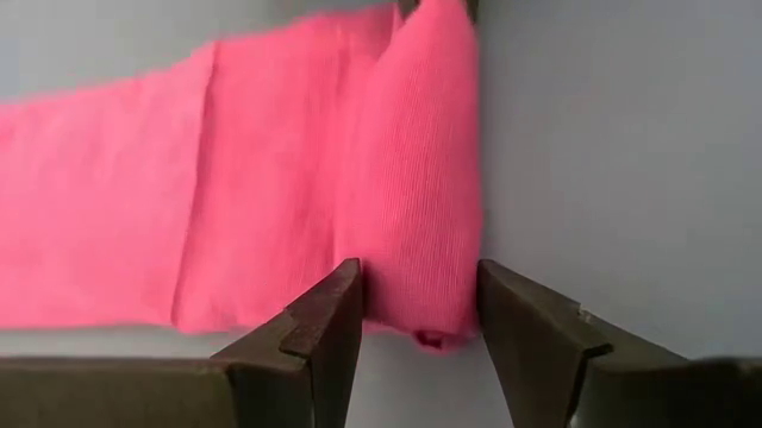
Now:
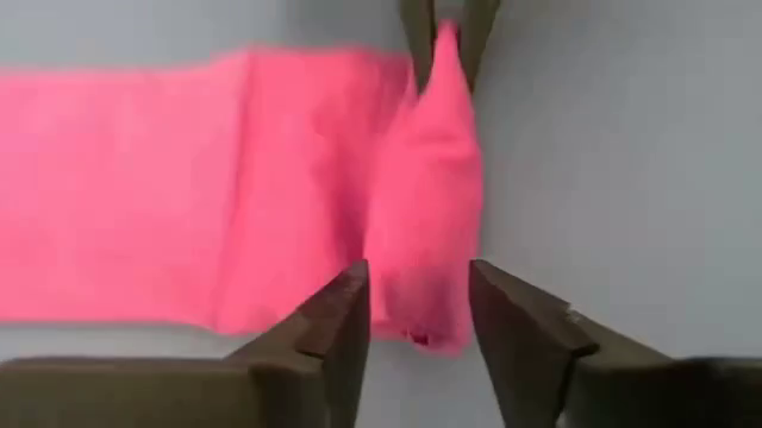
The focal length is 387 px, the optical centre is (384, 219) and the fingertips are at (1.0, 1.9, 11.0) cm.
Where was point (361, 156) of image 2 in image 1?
[333, 137]
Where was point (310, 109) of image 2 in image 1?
[275, 93]
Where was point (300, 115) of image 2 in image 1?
[266, 101]
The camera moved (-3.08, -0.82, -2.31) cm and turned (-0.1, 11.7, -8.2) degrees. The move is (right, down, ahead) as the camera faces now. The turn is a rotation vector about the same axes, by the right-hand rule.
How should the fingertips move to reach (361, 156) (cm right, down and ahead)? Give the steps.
Match in image 1: (333, 137)
Lens distortion: small
Without the rotation = (333, 137) rotated by (0.1, -11.7, 8.2) degrees = (263, 120)
Parallax in x = 263 - 361 = -98 px
Pixels from centre = 263 - 384 = -121 px
Depth = (focal length · move right - pixels from centre · move ahead) / parallax = (387 · (-3.08) - (-121) · (-2.31)) / (-98) = (-1191.96 - 279.51) / (-98) = -1471.47 / (-98) = 15.0 cm
Right of the camera = (x - centre x) · depth / focal length = (361 - 384) · 15.0 / 387 = -0.9 cm
Down from the camera = (y - centre y) · depth / focal length = (156 - 219) · 15.0 / 387 = -2.4 cm
Offset = (right, down, depth) - fingertips = (-0.9, -2.4, 15.0) - (1.0, 1.9, 11.0) = (-1.9, -4.3, 4.0) cm
Would closing now pinch that exact spot? no
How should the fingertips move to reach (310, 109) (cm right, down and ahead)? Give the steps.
Match in image 1: (275, 93)
Lens distortion: small
Without the rotation = (275, 93) rotated by (0.1, -11.7, 8.2) degrees = (205, 61)
Parallax in x = 205 - 310 = -105 px
Pixels from centre = 205 - 384 = -179 px
Depth = (focal length · move right - pixels from centre · move ahead) / parallax = (387 · (-3.08) - (-179) · (-2.31)) / (-105) = (-1191.96 - 413.49) / (-105) = -1605.45 / (-105) = 15.3 cm
Right of the camera = (x - centre x) · depth / focal length = (310 - 384) · 15.3 / 387 = -2.9 cm
Down from the camera = (y - centre y) · depth / focal length = (109 - 219) · 15.3 / 387 = -4.3 cm
Offset = (right, down, depth) - fingertips = (-2.9, -4.3, 15.3) - (1.0, 1.9, 11.0) = (-3.9, -6.2, 4.3) cm
Would closing now pinch that exact spot? no
